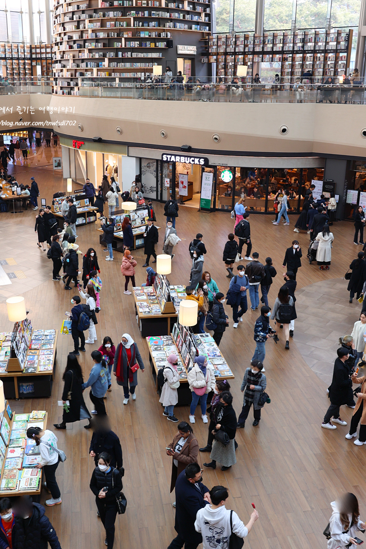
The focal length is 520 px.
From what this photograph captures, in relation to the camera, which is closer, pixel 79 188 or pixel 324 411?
pixel 324 411

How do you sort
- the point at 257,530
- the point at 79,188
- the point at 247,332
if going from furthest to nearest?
the point at 79,188, the point at 247,332, the point at 257,530

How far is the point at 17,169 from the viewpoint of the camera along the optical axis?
94.3 ft

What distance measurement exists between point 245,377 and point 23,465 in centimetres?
301

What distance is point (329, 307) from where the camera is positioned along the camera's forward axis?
11617 millimetres

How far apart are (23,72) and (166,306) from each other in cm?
3491

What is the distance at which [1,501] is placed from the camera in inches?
179

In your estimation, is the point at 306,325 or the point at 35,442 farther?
the point at 306,325

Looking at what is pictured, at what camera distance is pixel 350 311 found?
37.5 ft

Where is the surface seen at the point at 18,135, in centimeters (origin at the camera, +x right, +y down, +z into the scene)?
(-1128, -955, 3449)

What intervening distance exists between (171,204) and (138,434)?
9426mm

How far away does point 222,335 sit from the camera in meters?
9.57

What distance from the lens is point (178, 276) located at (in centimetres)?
1313

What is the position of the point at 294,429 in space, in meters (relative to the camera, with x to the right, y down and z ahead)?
(1.59, 2.20, 7.68)

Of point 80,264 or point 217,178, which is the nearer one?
point 80,264

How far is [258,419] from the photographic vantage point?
757 cm

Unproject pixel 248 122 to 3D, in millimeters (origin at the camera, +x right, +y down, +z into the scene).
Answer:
(2295, -5360, 18264)

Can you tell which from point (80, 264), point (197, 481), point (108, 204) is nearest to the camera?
point (197, 481)

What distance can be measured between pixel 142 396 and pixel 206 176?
12.7 m

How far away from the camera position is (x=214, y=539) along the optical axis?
15.1ft

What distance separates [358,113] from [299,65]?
10692mm

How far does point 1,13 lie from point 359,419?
140 ft

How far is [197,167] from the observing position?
20864 mm
